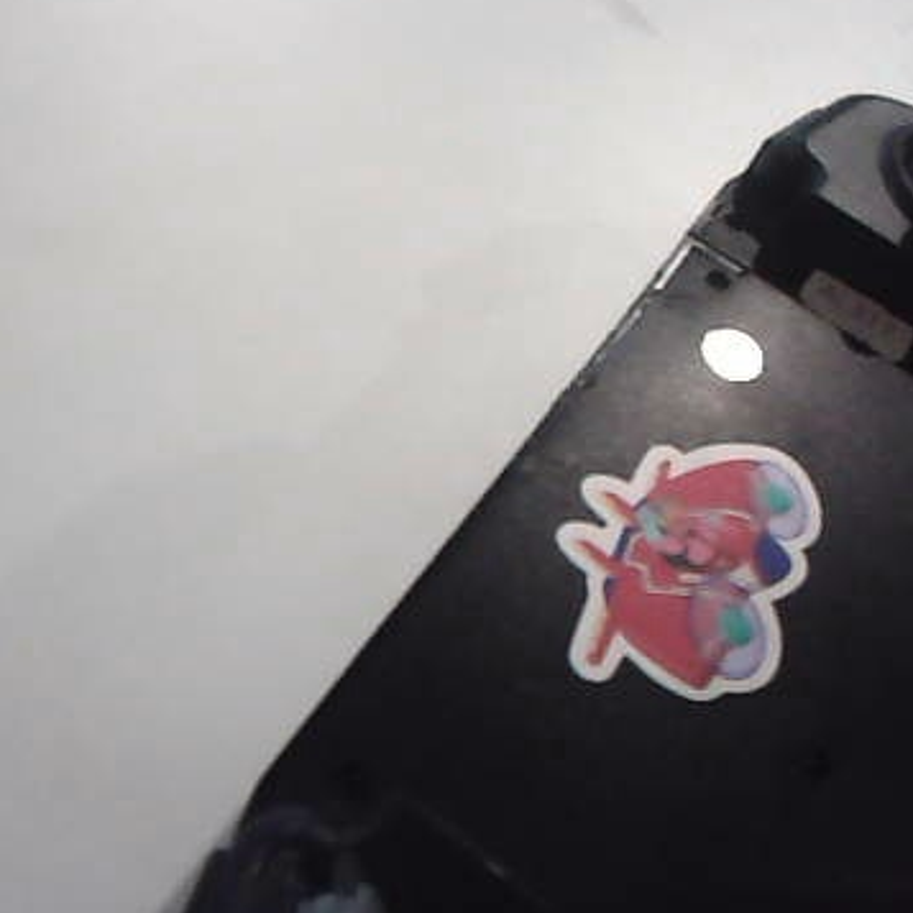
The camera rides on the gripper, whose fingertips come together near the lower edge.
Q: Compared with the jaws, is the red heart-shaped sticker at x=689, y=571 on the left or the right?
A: right
